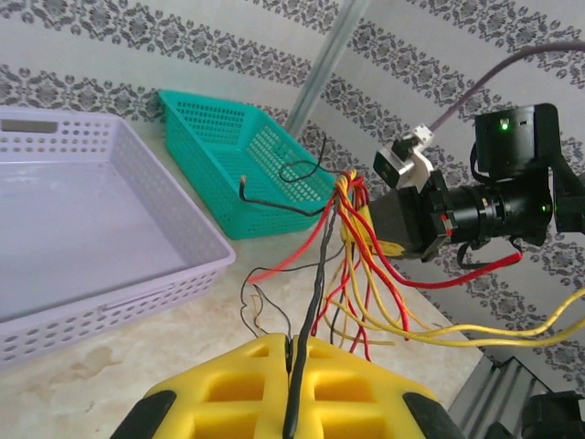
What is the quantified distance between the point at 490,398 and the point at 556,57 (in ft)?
1.900

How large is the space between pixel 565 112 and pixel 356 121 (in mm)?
408

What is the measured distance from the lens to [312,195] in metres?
0.731

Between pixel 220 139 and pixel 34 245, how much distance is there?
1.542 feet

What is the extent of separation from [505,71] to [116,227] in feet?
2.343

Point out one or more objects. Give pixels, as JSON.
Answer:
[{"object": "black cable", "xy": [319, 278]}]

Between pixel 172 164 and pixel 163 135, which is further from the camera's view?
pixel 163 135

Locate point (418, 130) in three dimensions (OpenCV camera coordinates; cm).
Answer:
(14.1, -9.8, 38.2)

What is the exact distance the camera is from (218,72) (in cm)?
73.6

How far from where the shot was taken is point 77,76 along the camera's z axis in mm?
569

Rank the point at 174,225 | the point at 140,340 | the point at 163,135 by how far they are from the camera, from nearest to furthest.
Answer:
the point at 140,340, the point at 174,225, the point at 163,135

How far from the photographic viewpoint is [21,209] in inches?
17.70

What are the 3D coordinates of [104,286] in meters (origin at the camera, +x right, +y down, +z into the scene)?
(-0.214, 0.076, 0.422)

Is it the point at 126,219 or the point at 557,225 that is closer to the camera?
the point at 557,225

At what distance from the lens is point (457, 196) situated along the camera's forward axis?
347 mm

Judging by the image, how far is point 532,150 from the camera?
0.324 m

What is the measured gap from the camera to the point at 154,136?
73.1 centimetres

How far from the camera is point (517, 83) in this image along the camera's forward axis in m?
0.641
